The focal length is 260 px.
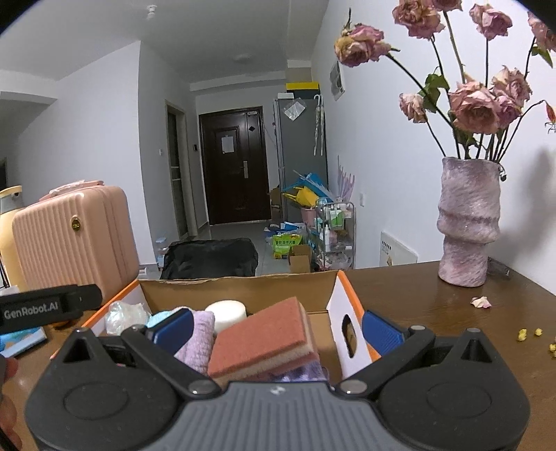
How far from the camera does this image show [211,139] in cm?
432.5

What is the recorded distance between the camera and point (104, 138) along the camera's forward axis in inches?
86.10

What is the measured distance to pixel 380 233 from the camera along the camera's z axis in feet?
4.753

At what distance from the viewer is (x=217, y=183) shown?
4587 mm

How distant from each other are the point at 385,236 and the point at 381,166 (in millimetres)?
399

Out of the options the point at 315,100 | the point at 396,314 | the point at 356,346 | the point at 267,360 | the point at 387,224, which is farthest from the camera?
the point at 315,100

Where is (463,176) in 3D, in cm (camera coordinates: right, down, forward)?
(31.7, -12.8, 34.7)

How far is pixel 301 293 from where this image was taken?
38.0cm

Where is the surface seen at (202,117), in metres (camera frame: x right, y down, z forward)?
(-1.409, -2.465, 4.173)

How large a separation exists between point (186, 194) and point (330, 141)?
239.9 cm

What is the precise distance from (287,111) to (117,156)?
6.438 feet

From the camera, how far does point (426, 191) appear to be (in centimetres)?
89.3

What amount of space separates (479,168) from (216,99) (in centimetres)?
478.4

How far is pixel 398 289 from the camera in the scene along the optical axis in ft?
1.426

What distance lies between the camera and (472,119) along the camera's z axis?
219 mm

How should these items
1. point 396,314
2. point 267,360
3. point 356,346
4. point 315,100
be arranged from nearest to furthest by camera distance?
1. point 267,360
2. point 356,346
3. point 396,314
4. point 315,100

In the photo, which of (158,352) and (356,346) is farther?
(356,346)

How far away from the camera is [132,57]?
1.907 meters

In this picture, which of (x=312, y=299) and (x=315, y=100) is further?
(x=315, y=100)

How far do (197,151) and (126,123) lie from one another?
2.160 metres

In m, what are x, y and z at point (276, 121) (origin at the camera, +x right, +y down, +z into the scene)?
(-0.023, -1.456, 2.674)

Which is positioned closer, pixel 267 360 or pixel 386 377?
pixel 386 377

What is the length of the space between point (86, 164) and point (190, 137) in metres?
2.019
